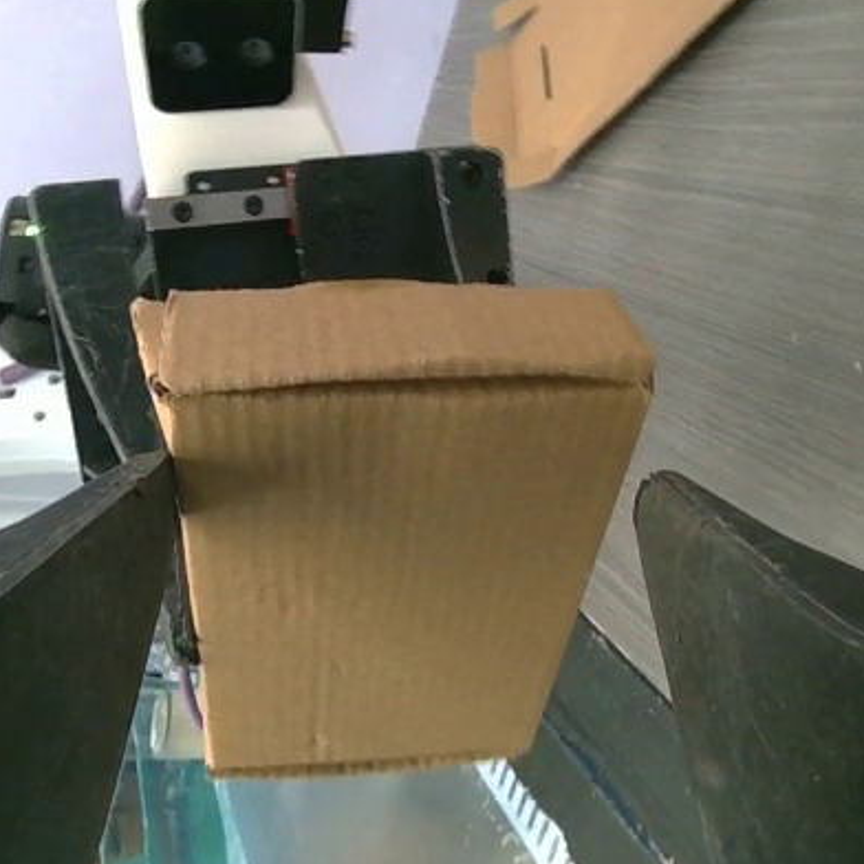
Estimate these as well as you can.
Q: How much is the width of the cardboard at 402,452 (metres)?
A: About 0.078 metres.
